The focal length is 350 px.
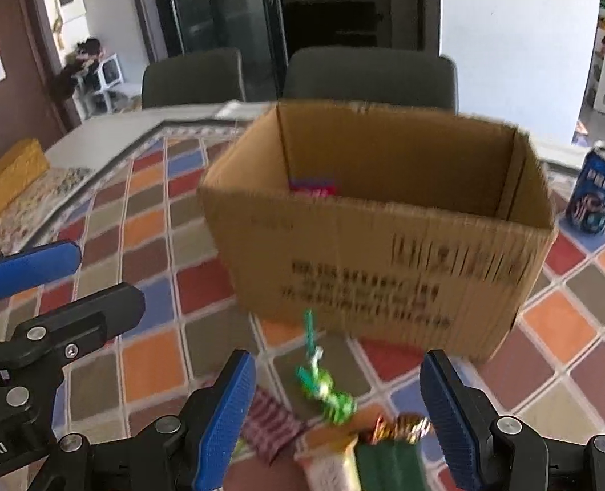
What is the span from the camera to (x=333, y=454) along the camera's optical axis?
20.8 cm

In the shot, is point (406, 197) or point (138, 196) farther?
point (138, 196)

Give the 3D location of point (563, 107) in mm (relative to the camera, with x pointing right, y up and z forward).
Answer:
(989, 558, 1012)

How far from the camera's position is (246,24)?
148.0 cm

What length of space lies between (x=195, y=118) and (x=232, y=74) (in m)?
0.204

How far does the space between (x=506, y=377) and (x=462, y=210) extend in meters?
0.166

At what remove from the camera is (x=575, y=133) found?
1.395 m

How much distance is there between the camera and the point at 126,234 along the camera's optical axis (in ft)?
1.519

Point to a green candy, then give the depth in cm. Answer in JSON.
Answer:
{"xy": [324, 385], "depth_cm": 22.7}

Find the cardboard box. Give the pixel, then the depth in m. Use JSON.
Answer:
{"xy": [378, 234], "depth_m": 0.196}

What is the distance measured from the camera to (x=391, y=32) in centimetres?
134.4

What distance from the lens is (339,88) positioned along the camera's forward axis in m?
0.678

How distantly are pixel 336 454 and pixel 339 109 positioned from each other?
0.279 metres

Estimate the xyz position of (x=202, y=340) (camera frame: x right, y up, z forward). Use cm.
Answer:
(-9.7, -8.9, 31.9)

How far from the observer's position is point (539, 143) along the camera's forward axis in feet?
1.668

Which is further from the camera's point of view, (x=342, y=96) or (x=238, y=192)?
(x=342, y=96)

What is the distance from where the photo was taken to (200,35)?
63.56 inches

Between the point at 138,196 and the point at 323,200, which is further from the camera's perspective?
the point at 138,196

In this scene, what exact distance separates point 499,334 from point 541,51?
126.3 cm

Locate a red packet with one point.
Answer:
[313, 187]

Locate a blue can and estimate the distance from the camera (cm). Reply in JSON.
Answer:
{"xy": [596, 195], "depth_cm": 29.8}
